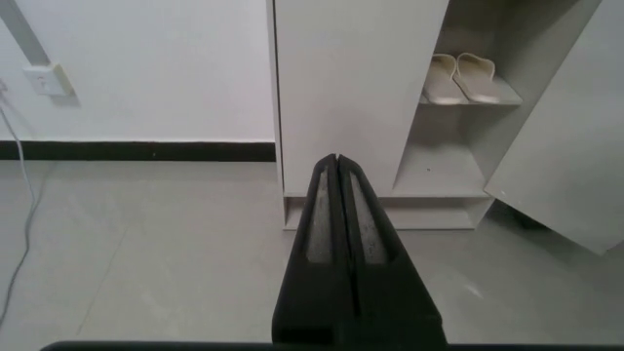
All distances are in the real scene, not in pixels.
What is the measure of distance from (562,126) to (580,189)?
5.36 inches

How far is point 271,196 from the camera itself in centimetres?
93.1

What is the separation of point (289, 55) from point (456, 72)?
41.0 cm

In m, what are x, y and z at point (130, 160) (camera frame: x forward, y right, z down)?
(1.002, -0.570, -0.059)

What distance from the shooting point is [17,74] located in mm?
811

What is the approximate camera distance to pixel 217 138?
0.966 m

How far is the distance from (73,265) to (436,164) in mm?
948

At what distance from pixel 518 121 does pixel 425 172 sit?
23.3 centimetres

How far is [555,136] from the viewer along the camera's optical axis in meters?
0.599

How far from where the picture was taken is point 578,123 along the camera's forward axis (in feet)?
1.846

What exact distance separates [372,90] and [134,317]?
2.271ft

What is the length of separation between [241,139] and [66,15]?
19.47 inches

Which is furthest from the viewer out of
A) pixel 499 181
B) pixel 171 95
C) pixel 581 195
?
pixel 171 95

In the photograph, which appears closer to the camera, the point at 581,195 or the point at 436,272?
the point at 581,195

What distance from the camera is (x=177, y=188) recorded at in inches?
36.98

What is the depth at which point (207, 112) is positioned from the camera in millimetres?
901

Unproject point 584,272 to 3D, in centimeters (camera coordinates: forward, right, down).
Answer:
(80.2, 69.9, 23.9)

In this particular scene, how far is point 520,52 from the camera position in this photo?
669 mm

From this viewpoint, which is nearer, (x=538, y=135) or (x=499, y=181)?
(x=538, y=135)

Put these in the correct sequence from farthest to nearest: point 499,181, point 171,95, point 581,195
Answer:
point 171,95 → point 499,181 → point 581,195

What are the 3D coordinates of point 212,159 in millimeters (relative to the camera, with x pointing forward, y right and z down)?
(1008, -311, -62)

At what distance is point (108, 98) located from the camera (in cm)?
86.4
